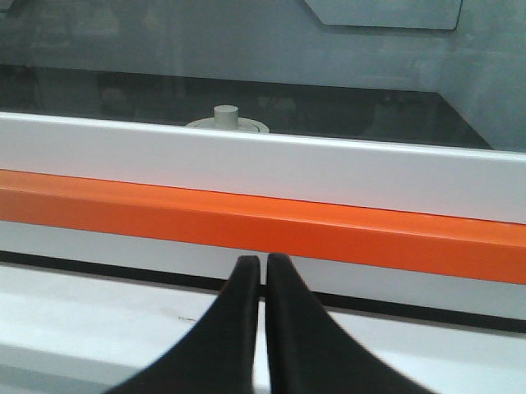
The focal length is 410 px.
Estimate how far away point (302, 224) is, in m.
0.23
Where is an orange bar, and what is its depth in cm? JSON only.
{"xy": [466, 248], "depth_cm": 22.0}
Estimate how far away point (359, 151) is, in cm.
22.8
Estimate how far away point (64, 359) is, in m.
0.24
